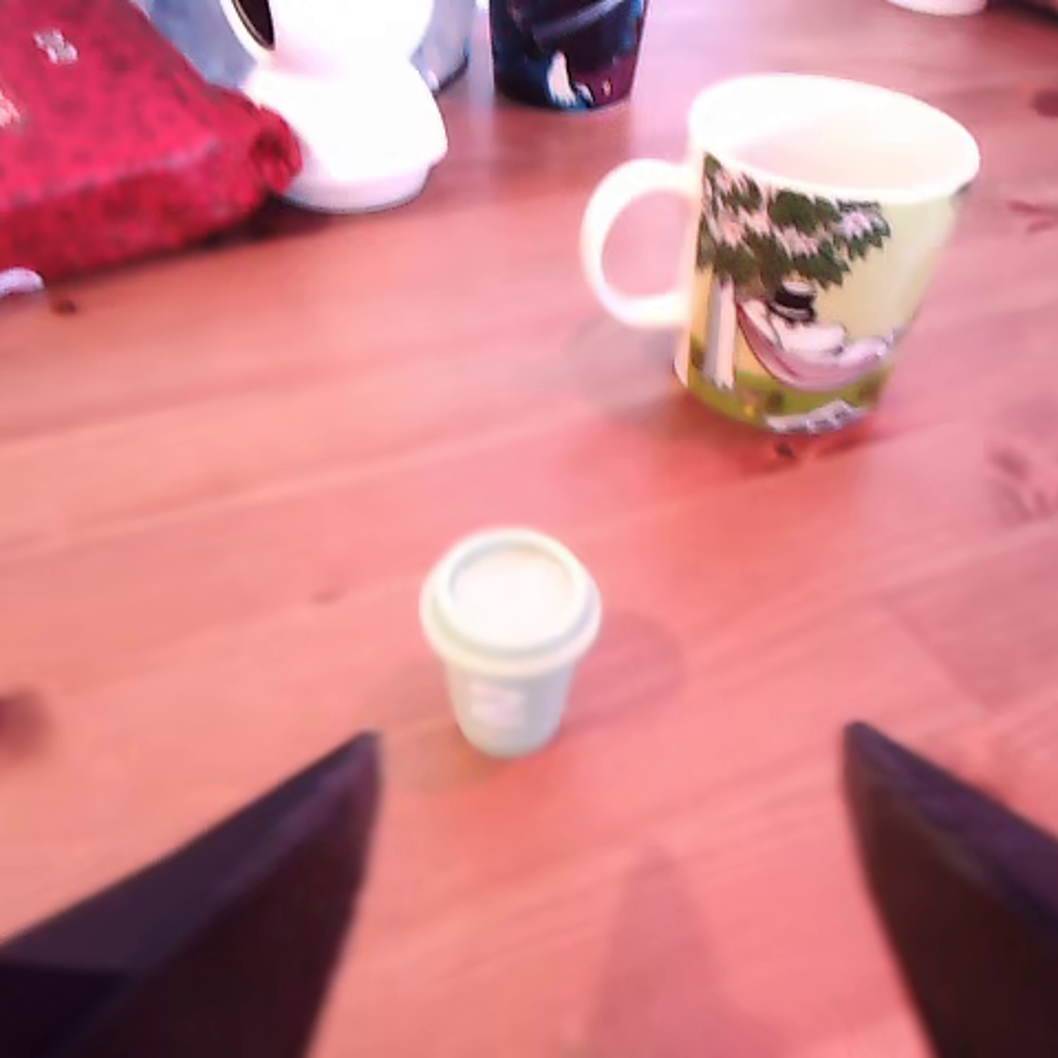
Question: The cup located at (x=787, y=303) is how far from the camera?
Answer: 10.9 in

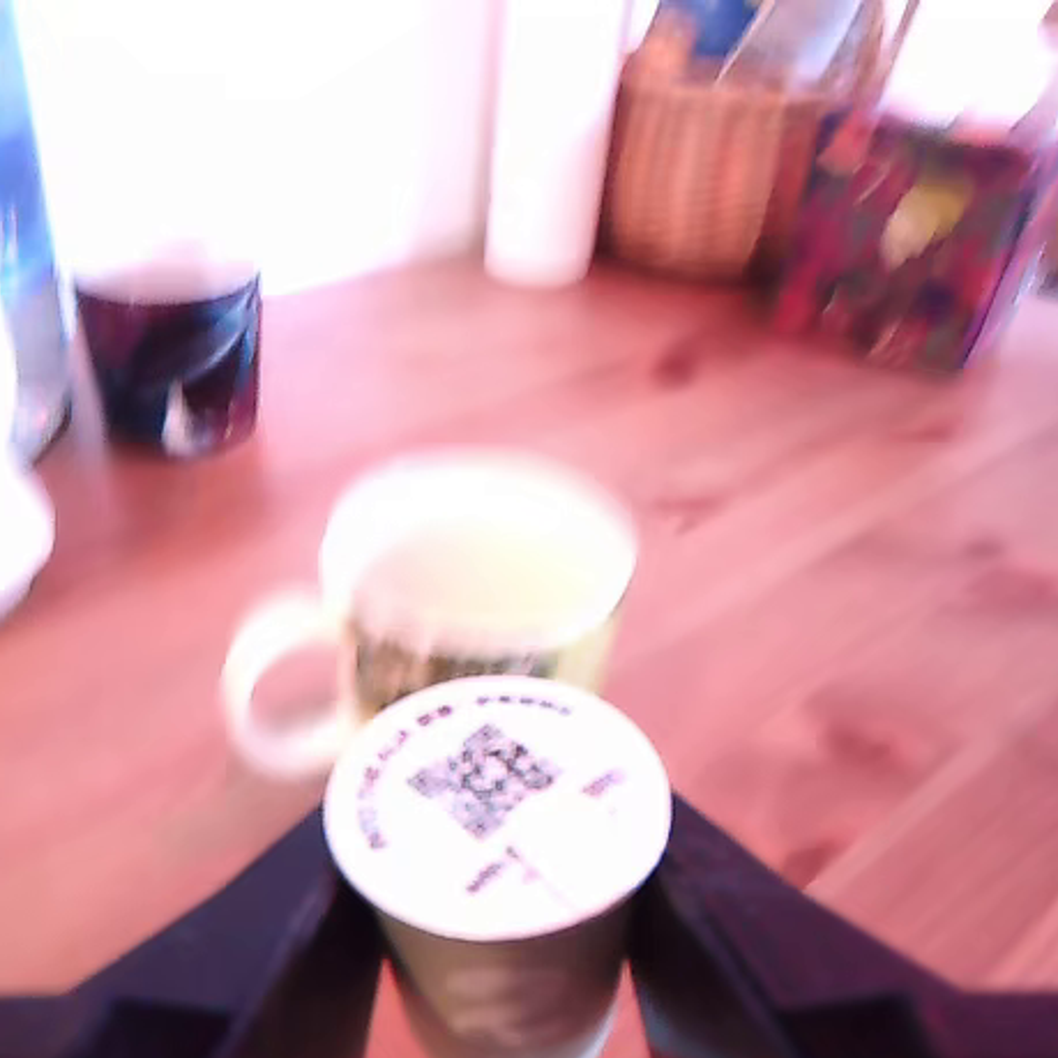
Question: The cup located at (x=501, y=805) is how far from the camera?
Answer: 4.0 in

